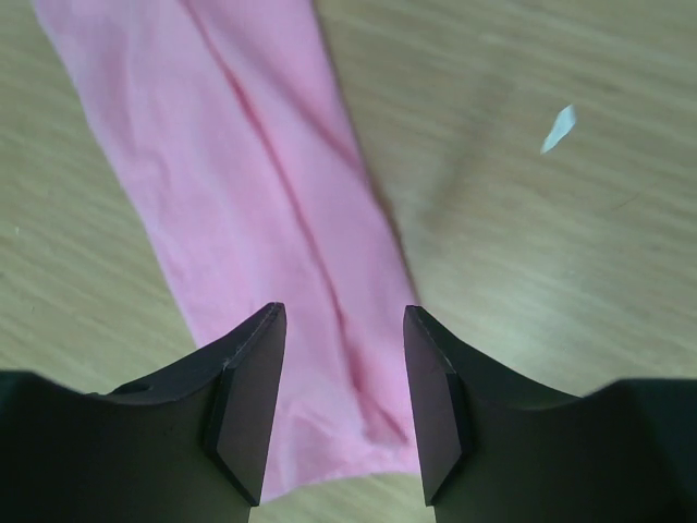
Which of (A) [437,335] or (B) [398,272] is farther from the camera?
(B) [398,272]

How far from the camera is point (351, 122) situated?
0.29 metres

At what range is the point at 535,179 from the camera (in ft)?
0.88

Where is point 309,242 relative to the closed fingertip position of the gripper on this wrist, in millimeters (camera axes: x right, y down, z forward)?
(-27, -32, 168)

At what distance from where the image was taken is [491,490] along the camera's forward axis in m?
0.07

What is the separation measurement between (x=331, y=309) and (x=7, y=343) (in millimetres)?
357

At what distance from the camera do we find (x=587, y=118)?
253mm

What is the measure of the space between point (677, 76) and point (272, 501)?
42.8cm

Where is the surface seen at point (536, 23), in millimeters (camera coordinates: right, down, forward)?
(111, -141, 251)

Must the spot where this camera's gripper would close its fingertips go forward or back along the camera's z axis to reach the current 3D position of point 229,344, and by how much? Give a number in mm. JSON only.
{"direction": "back", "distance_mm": 47}

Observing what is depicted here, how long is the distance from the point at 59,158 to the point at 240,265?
0.19 meters

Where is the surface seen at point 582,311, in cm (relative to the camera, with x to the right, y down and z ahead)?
(15.0, 3.2, 27.4)

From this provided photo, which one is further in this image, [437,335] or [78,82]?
[78,82]

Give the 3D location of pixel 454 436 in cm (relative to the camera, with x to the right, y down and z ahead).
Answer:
(1.9, 3.2, 7.7)

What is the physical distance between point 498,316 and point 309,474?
8.17 inches

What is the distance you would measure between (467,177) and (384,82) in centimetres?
8.3

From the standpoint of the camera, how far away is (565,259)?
27.1cm

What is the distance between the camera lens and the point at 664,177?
24.7 centimetres

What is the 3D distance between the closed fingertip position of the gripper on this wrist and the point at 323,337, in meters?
0.18

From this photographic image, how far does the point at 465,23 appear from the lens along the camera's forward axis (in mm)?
261

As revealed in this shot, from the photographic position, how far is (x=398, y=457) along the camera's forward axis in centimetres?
33.1

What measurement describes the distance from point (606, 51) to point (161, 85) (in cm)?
30.5

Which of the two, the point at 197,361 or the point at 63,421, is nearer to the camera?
the point at 63,421

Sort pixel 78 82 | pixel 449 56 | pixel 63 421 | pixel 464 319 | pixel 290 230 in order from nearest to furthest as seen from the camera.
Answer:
1. pixel 63 421
2. pixel 449 56
3. pixel 464 319
4. pixel 290 230
5. pixel 78 82

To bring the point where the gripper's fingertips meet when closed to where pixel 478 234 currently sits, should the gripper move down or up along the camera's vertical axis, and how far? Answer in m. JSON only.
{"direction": "up", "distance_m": 0.035}

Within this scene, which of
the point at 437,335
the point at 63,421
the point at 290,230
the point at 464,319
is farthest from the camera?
the point at 290,230

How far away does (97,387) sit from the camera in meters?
0.41
